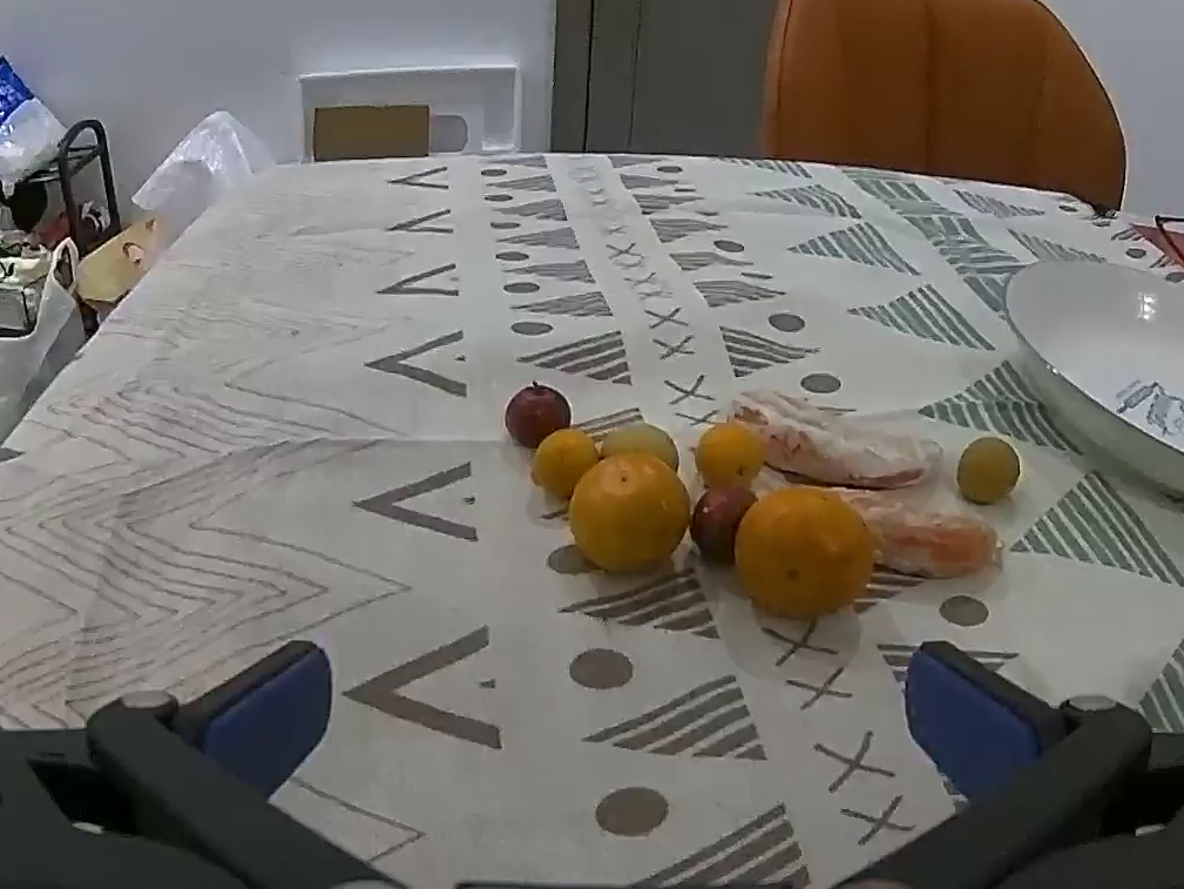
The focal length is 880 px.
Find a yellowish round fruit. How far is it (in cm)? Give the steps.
Pixel: (628, 512)
Edges: (568, 512), (689, 512)
Apparent size = 689 - 568 = 121 px
True size: about 3.8 cm
Distance from the camera = focal length * true size / apparent size = 880 * 3.8 / 121 = 27.6 cm
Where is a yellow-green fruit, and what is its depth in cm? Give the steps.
Pixel: (634, 438)
Edges: (606, 436), (677, 450)
Apparent size = sqrt((677 - 606)^2 + (450 - 436)^2) = 72 px
True size: about 2.6 cm
Distance from the camera = focal length * true size / apparent size = 880 * 2.6 / 72 = 31.8 cm
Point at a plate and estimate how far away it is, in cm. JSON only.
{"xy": [1143, 364], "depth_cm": 42.5}
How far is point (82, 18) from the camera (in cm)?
145.3
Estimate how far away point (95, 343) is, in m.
0.381
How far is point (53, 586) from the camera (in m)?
0.252
